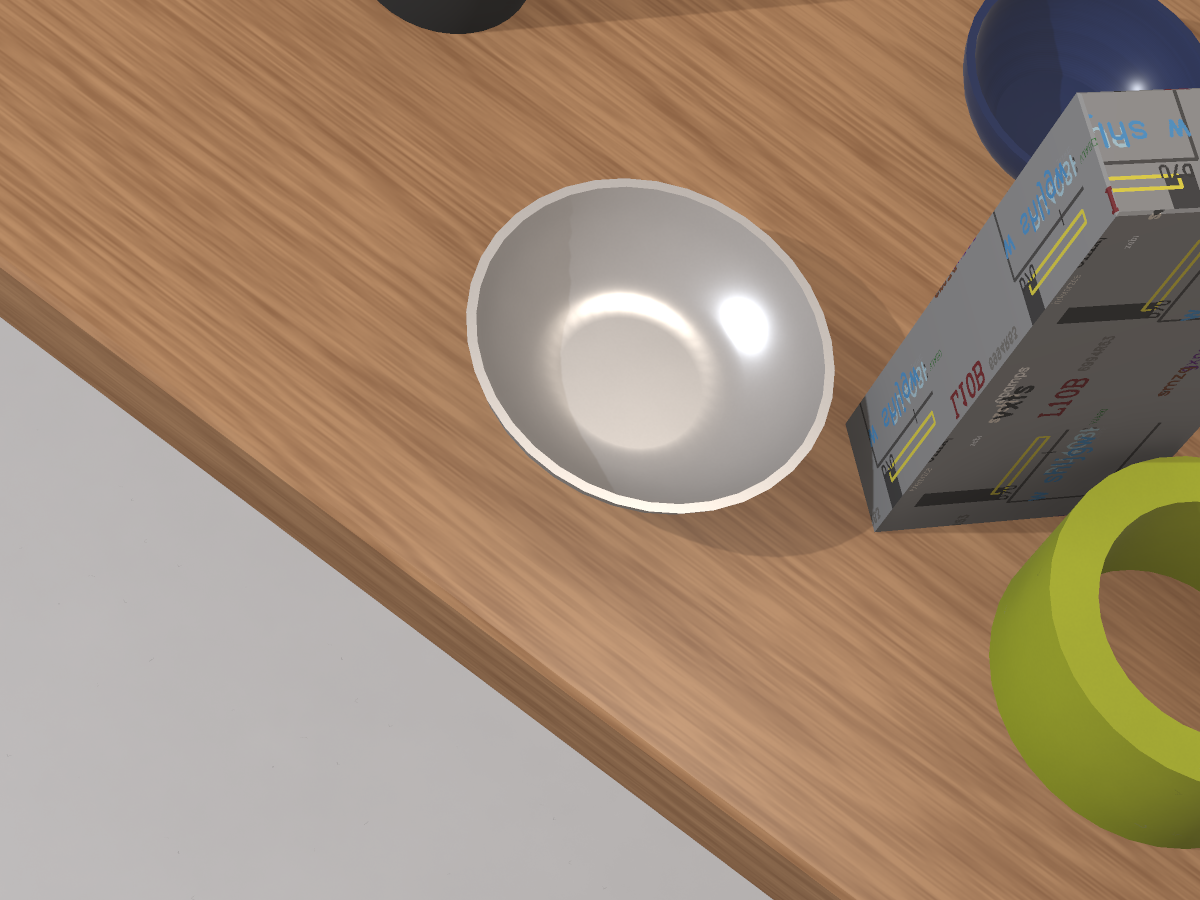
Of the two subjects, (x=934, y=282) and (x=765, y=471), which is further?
(x=934, y=282)

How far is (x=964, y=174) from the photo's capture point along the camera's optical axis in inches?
39.80

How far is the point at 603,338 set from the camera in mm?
941

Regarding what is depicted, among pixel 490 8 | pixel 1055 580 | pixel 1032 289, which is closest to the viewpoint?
pixel 1032 289

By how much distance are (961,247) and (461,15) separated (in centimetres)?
17.7

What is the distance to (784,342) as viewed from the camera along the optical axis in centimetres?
94.1

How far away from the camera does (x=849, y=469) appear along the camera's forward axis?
3.107 feet

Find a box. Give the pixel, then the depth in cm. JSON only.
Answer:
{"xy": [1052, 330], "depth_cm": 83.4}

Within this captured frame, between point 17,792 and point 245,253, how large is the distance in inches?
34.06

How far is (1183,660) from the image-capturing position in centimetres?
94.6

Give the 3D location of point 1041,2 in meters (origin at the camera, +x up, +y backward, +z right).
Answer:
(0.148, -1.023, 0.146)

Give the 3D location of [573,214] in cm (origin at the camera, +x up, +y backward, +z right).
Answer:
(7.1, -93.6, -0.8)

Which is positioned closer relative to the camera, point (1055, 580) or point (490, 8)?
point (1055, 580)

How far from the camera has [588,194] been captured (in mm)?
934

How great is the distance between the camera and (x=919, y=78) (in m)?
1.024

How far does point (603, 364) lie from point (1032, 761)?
0.174m

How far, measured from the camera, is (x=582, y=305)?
3.099 feet

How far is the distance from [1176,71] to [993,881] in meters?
0.292
